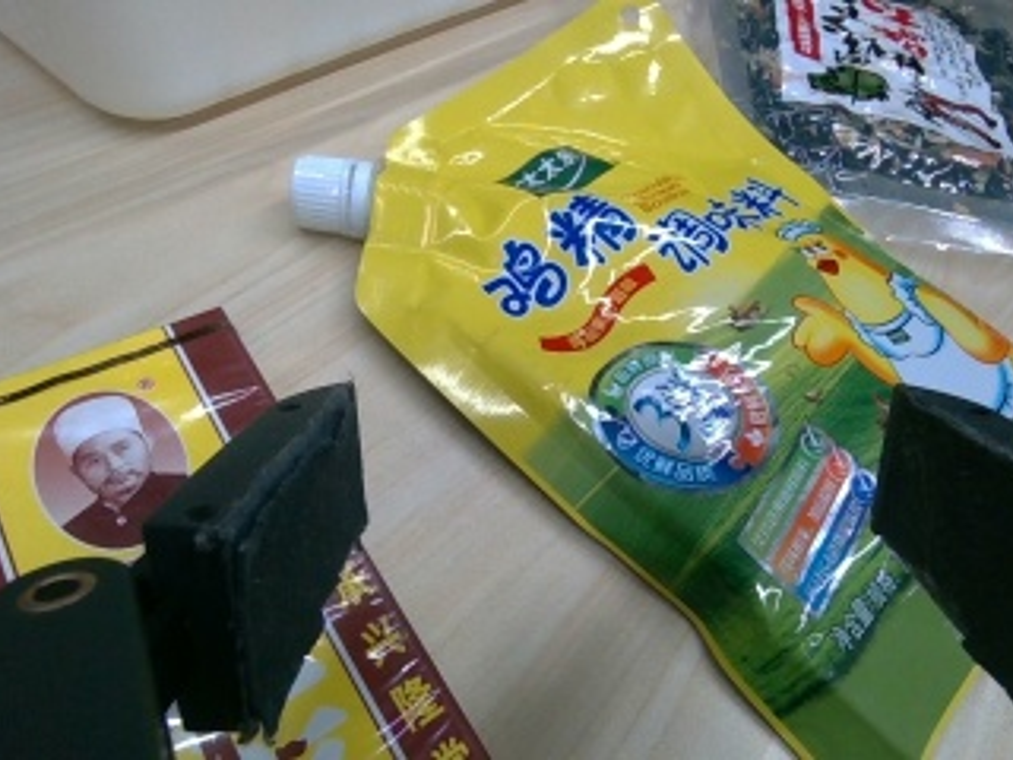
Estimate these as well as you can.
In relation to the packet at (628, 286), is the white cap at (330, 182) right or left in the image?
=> left
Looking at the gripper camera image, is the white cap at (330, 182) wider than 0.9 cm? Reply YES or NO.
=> YES
